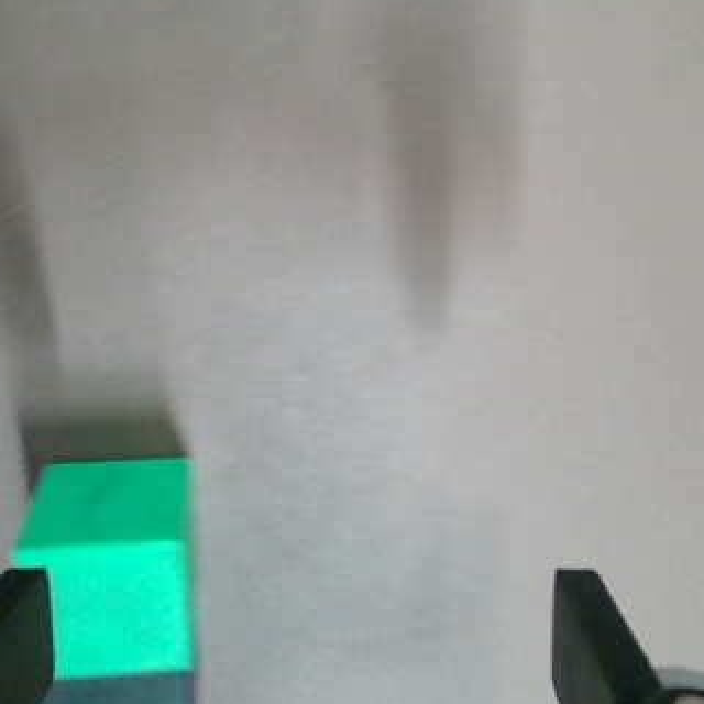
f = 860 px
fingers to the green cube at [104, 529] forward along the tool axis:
8 mm
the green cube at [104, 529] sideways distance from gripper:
41 mm to the left
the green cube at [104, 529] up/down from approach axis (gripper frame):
16 mm up
